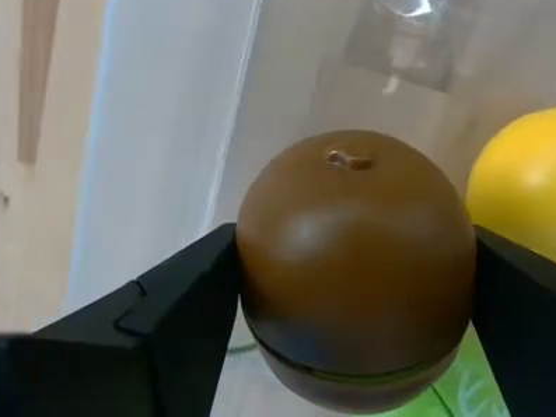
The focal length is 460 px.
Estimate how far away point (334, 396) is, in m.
0.089
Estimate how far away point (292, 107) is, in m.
0.157
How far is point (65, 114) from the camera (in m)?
0.160
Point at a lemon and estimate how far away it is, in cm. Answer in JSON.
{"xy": [553, 181], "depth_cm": 11.7}
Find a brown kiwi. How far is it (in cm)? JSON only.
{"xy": [357, 244], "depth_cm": 8.1}
